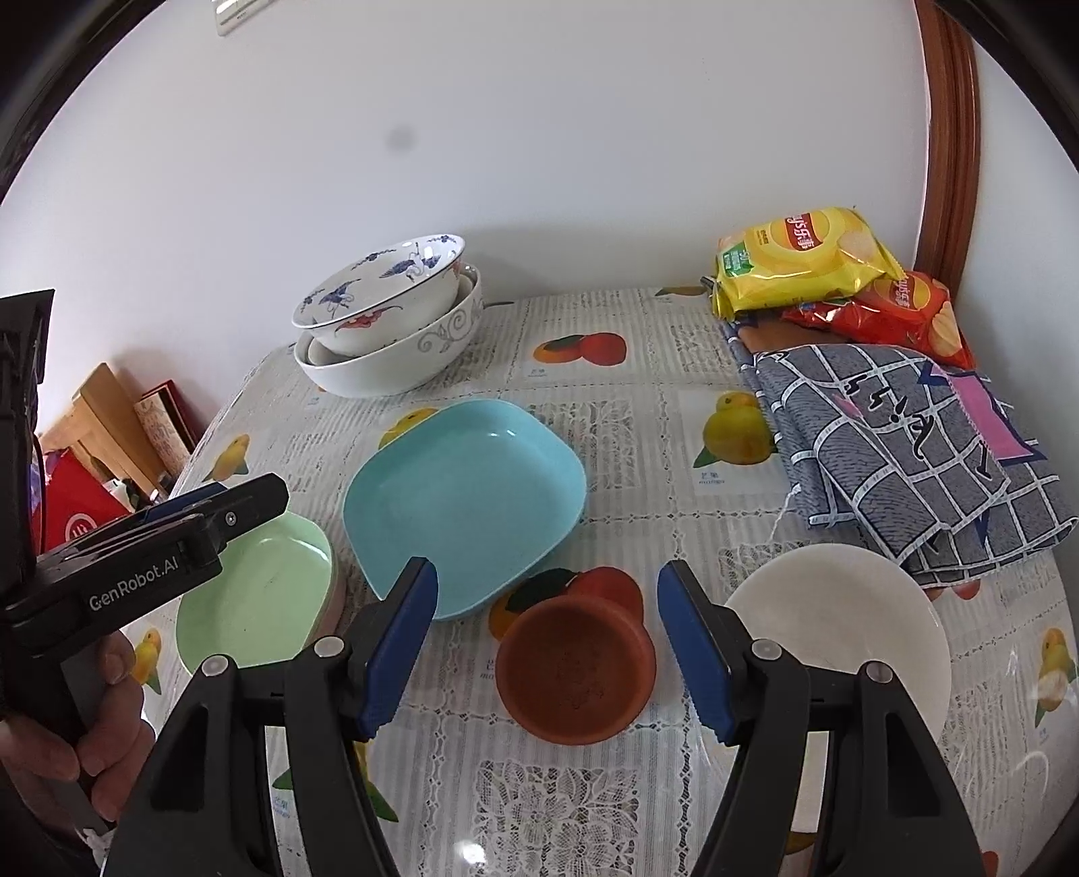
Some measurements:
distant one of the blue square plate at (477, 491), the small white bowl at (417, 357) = the small white bowl
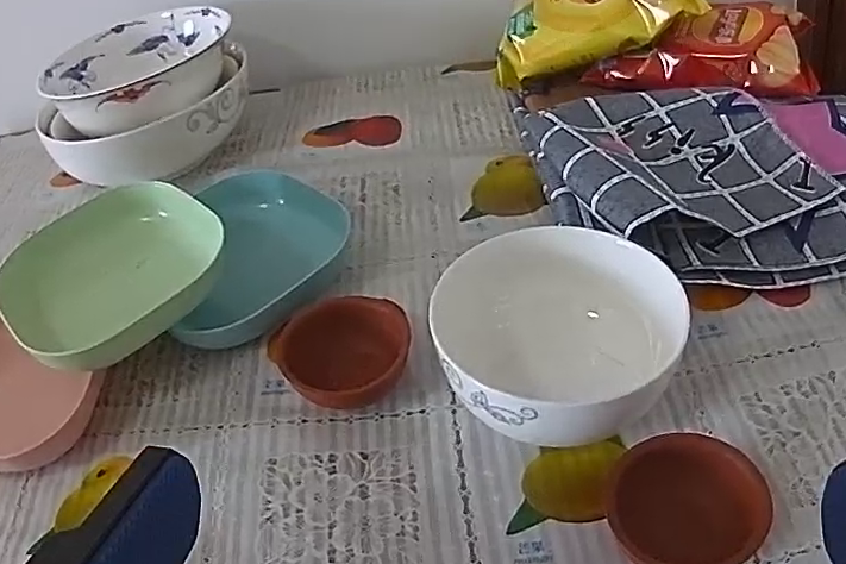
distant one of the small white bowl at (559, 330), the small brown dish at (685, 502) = the small white bowl
